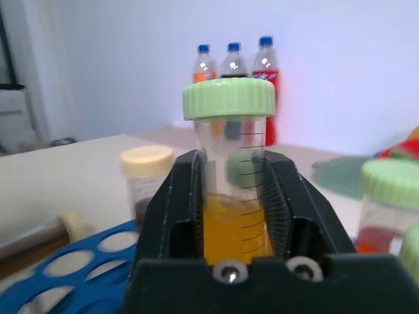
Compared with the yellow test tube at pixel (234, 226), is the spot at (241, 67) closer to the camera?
no
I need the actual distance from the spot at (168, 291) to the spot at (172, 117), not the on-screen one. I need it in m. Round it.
0.86 m or so.
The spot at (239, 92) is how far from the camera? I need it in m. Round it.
I'd say 0.08 m.
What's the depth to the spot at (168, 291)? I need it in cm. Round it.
5 cm from the camera.
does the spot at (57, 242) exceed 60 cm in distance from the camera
no
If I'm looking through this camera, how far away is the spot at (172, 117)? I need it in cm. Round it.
The camera is 90 cm from the spot at (172, 117).
